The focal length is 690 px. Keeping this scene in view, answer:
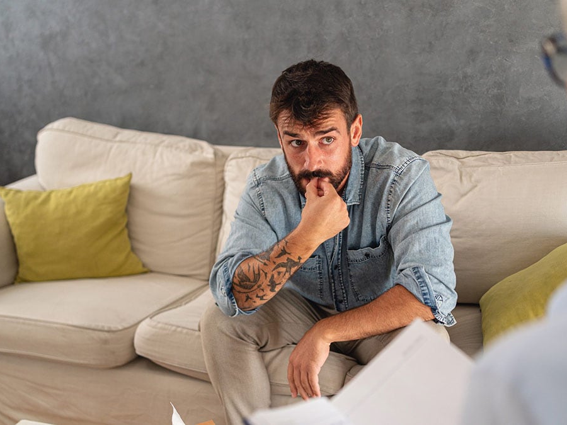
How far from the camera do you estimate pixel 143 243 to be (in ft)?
8.17

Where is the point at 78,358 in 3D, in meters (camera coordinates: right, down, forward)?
(-0.61, 0.43, 2.06)

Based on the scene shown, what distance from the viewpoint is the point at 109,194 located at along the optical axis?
244cm

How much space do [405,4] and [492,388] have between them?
6.84 feet

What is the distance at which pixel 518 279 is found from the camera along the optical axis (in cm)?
176

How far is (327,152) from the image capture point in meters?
1.68

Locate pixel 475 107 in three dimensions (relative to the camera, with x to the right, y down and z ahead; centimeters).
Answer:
(66, -36, 235)

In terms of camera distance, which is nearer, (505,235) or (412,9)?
(505,235)

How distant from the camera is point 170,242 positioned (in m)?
2.45

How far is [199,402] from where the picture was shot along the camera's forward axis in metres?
1.96

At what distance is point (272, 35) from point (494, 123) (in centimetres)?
88

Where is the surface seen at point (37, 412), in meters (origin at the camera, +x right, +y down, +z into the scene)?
(-0.79, 0.64, 2.22)

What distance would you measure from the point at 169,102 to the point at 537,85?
1.42 meters

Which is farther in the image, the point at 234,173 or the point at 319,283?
the point at 234,173

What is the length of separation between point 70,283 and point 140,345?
50 cm

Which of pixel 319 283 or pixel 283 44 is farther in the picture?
pixel 283 44

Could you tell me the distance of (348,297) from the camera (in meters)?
1.81

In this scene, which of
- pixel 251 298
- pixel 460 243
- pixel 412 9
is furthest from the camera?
pixel 412 9

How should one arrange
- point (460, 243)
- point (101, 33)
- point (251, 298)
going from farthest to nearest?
point (101, 33)
point (460, 243)
point (251, 298)

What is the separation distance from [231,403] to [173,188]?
0.98m

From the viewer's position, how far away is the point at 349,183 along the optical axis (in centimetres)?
176

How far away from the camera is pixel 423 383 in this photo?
2.85 ft

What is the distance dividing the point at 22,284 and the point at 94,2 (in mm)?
1194
